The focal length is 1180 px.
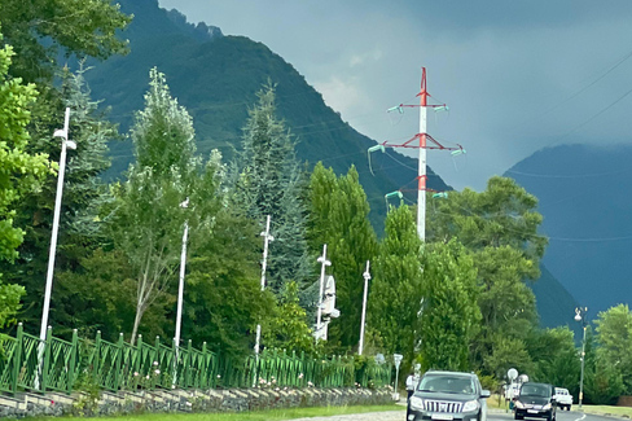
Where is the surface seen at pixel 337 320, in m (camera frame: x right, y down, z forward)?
(1.40, 7.18, 76.82)

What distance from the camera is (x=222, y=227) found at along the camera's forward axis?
4763 centimetres

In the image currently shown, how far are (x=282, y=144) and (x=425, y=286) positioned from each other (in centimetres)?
1322

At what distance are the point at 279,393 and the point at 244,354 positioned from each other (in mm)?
2023

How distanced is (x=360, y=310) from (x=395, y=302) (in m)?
2.60

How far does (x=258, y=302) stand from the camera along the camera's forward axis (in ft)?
154

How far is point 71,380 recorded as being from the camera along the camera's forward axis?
2960cm

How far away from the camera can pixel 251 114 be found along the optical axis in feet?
258

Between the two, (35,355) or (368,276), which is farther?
(368,276)

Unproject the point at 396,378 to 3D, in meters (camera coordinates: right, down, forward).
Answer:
(4.63, 9.63, 67.23)

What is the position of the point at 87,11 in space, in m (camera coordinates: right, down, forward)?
(-9.02, -7.88, 46.93)

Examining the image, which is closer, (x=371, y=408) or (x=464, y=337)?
(x=371, y=408)

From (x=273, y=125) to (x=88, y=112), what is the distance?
26841 millimetres

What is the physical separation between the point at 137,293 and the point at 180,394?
8925 mm

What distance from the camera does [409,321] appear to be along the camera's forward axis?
76.4 metres

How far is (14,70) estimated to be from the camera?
46162 millimetres

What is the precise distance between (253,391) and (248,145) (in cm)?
3537

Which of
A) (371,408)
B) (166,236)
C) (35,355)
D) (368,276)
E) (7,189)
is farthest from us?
(368,276)

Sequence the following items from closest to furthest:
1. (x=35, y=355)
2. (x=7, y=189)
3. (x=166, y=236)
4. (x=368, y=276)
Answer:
(x=35, y=355)
(x=7, y=189)
(x=166, y=236)
(x=368, y=276)

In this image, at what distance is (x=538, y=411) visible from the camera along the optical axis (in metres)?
55.9

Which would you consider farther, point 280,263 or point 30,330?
point 280,263

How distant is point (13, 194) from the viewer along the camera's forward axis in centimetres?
3265

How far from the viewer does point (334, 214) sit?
252 feet
